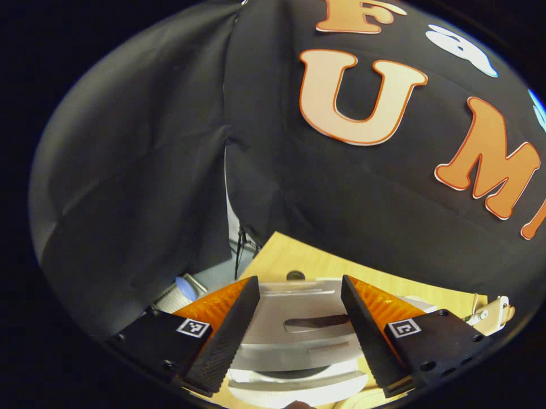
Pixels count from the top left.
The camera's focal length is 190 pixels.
Q1. Find the distance between the point at (321, 130) and the camera.
(A) 92 centimetres
(B) 23 centimetres
(C) 46 centimetres
(D) 184 centimetres
A1. (C) 46 centimetres

Q2. How far off is the point at (315, 165) from whoever took this picture?
(A) 14 centimetres
(B) 53 centimetres
(C) 27 centimetres
(D) 7 centimetres
A2. (B) 53 centimetres

Q3. I need to know which of the point at (384, 176) and the point at (384, 250) is farther from the camera.
(A) the point at (384, 176)
(B) the point at (384, 250)
A3. (B) the point at (384, 250)

Q4. Pick the farther one: the point at (209, 314) or the point at (233, 274).
(A) the point at (233, 274)
(B) the point at (209, 314)
A4. (A) the point at (233, 274)

Q5. how far the point at (315, 165) from the point at (384, 250)
(A) 59 centimetres
(B) 88 centimetres
(C) 40 centimetres
A5. (C) 40 centimetres

Q6. Is distance camera to the point at (357, 159) smaller than 32 centimetres?
(A) Yes
(B) No
A6. (B) No

Q7. I'd like to know the distance between the point at (209, 314) and the point at (357, 159).
(A) 11 centimetres
(B) 49 centimetres
(C) 6 centimetres
(D) 24 centimetres
A7. (B) 49 centimetres

Q8. Using depth, how far is the point at (233, 274) from the point at (384, 176)?
(A) 121 centimetres
(B) 197 centimetres
A8. (A) 121 centimetres

